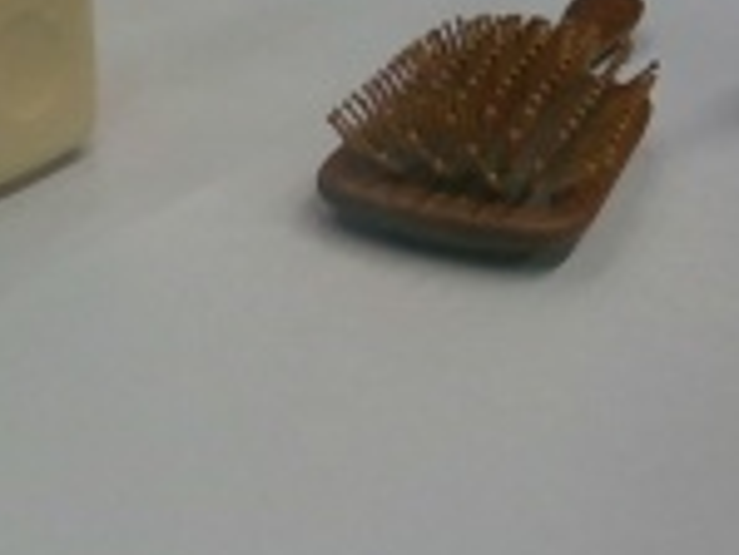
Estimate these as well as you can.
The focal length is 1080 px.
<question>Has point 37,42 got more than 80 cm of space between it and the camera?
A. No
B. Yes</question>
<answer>A.</answer>
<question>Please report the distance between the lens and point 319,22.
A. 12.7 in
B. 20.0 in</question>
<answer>B.</answer>
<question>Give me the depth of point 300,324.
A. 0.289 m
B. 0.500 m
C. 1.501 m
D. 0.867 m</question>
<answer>A.</answer>
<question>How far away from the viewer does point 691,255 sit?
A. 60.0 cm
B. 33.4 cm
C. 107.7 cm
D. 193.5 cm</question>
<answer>B.</answer>
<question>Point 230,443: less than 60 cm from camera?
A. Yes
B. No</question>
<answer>A.</answer>
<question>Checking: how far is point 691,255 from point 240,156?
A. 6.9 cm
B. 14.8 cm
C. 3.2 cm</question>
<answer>B.</answer>
